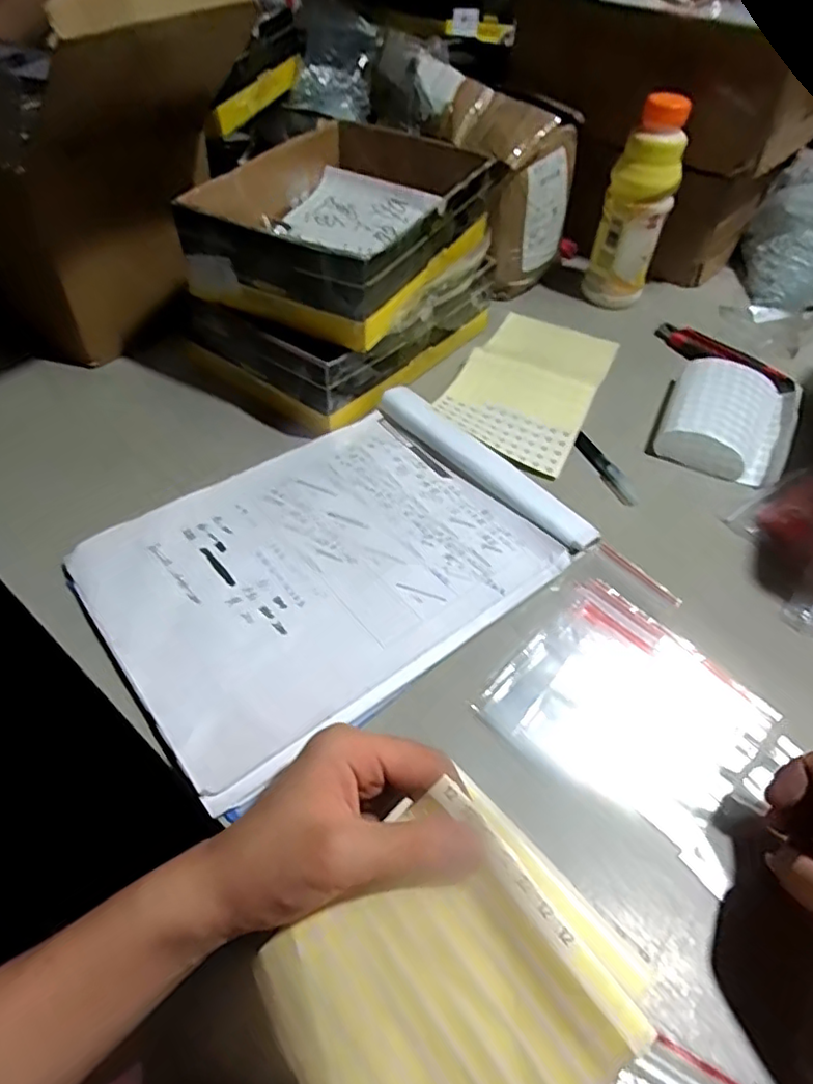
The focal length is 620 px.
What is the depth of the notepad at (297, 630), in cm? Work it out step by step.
Edges: (163, 742), (525, 472)
Real size ≈ 31.4 cm
Size in pixels = √((525 - 163)² + (742 - 472)²) = 452 px
Depth = focal length · real size / size in pixels = 620 · 31.4 / 452 = 43.1 cm
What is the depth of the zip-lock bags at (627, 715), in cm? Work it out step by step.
Edges: (530, 639), (729, 794)
Real size ≈ 15.6 cm
Size in pixels = √((729 - 530)² + (794 - 639)²) = 252 px
Depth = focal length · real size / size in pixels = 620 · 15.6 / 252 = 38.4 cm
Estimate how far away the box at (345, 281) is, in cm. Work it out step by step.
Edges: (177, 233), (486, 233)
Real size ≈ 27.0 cm
Size in pixels = 486 - 177 = 309 px
Depth = focal length · real size / size in pixels = 620 · 27.0 / 309 = 54.2 cm
